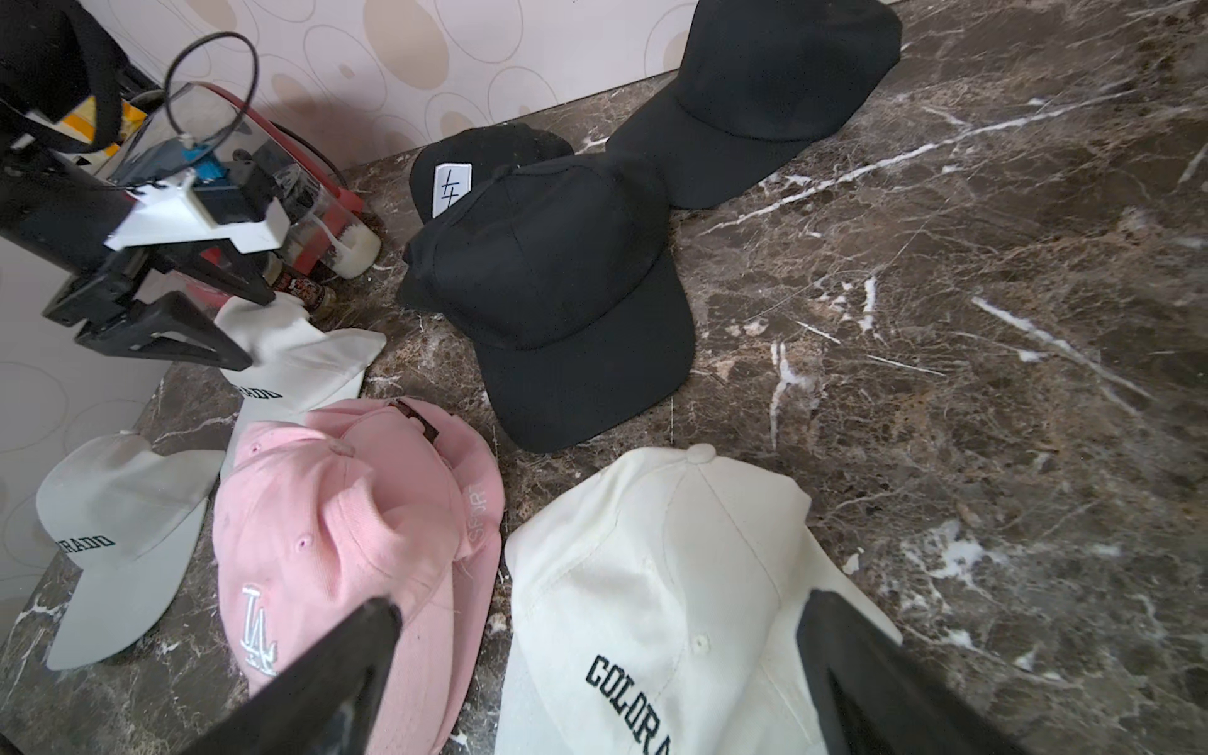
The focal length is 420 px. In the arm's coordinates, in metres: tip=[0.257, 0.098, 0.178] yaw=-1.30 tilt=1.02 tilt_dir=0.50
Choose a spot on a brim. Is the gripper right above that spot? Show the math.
Brim: pixel (568, 389)
Where the gripper would land: (687, 625)
Gap right in the picture ≈ -0.083 m
Gap up in the picture ≈ 0.141 m
Picture right, in the arm's axes = (cos(yaw), sin(yaw)) = (cos(-1.30), sin(-1.30)) = (0.267, -0.964)
Picture up, in the arm's axes = (-sin(yaw), cos(yaw)) = (0.964, 0.267)
Move = gap right × picture right + gap up × picture up = -0.083 × (0.267, -0.964) + 0.141 × (0.964, 0.267) = (0.114, 0.118) m
Goal = tip + move = (0.257, 0.098) + (0.114, 0.118) = (0.371, 0.216) m
Distance to move = √(0.114² + 0.118²) = 0.164 m
Lined up (within 0.02 m)? 0.164 ≥ 0.02, so no
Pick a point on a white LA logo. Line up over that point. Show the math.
White LA logo: pixel (262, 656)
Where the gripper would land: (687, 625)
Gap right in the picture ≈ -0.207 m
Gap up in the picture ≈ -0.014 m
Picture right, in the arm's axes = (cos(yaw), sin(yaw)) = (cos(-1.30), sin(-1.30)) = (0.267, -0.964)
Picture up, in the arm's axes = (-sin(yaw), cos(yaw)) = (0.964, 0.267)
Move = gap right × picture right + gap up × picture up = -0.207 × (0.267, -0.964) + (-0.014) × (0.964, 0.267) = (-0.069, 0.196) m
Goal = tip + move = (0.257, 0.098) + (-0.069, 0.196) = (0.188, 0.294) m
Distance to move = √((-0.069)² + 0.196²) = 0.208 m
Lined up before moving (within 0.02 m)? 0.208 ≥ 0.02, so no
